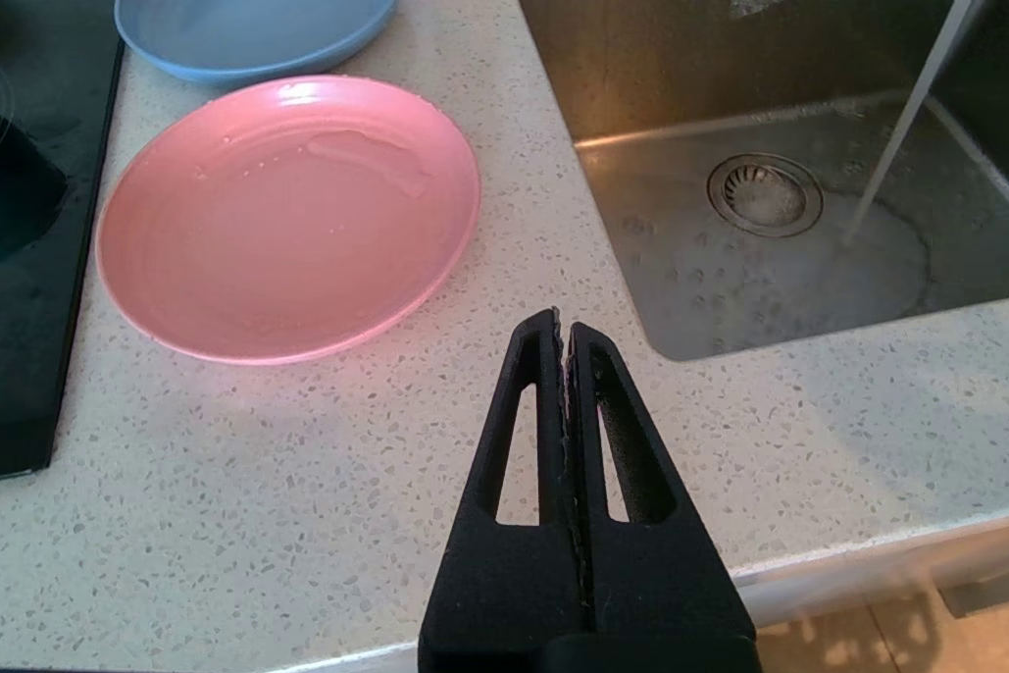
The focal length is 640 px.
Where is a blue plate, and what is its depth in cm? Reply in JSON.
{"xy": [221, 42], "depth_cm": 45.0}
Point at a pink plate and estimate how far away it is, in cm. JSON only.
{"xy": [285, 229], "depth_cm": 36.5}
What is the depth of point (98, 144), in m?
0.402
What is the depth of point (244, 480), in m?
0.284
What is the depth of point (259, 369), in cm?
31.4
